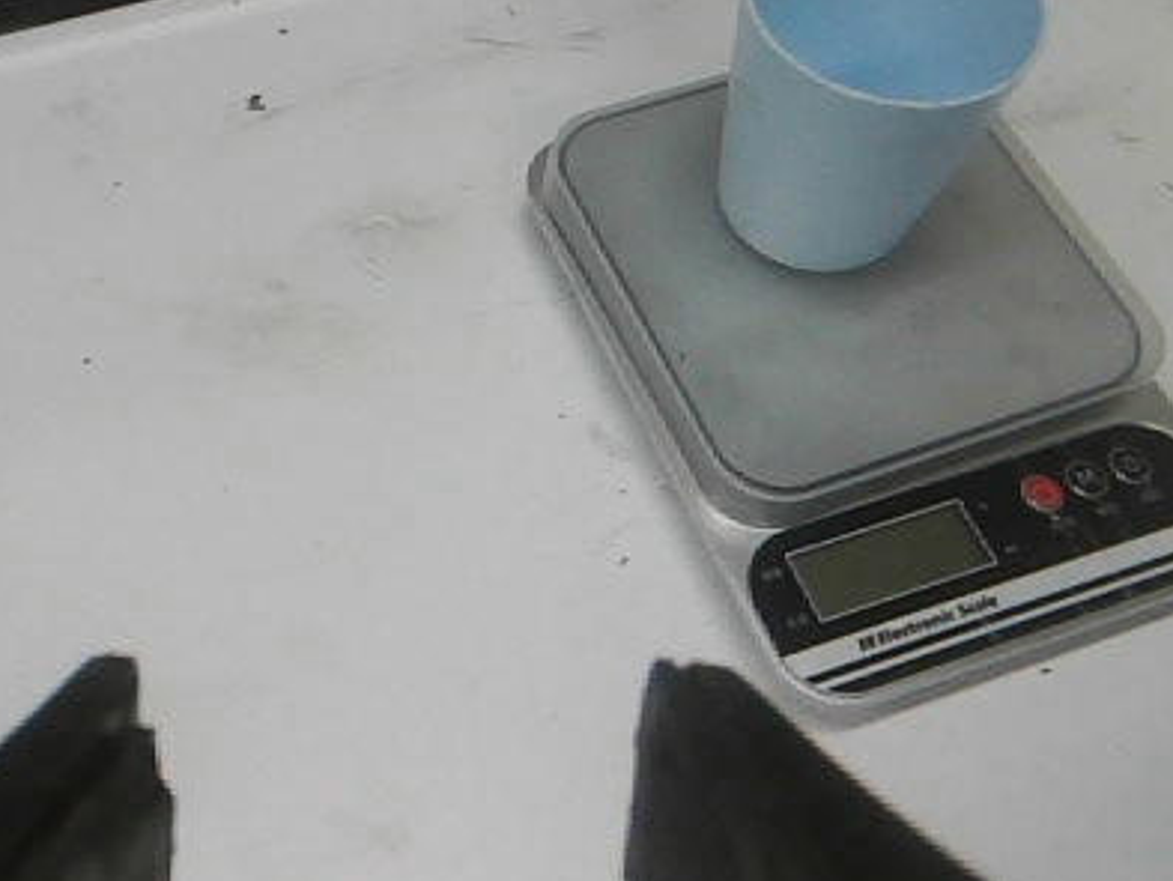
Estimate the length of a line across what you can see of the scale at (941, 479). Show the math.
Real size ≈ 14.7 cm
Edge pixels: (670, 468), (1098, 251)
Apparent size = sqrt((1098 - 670)^2 + (468 - 251)^2) = 480 px
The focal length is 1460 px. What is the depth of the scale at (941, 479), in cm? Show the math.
Depth = focal length * real size / apparent size = 1460 * 14.7 / 480 = 44.7 cm
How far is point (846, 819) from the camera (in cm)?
9.3
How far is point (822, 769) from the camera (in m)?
0.100
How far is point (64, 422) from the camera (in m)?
0.438
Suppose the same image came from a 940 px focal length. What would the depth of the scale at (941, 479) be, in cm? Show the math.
Depth = focal length * real size / apparent size = 940 * 14.7 / 480 = 28.8 cm
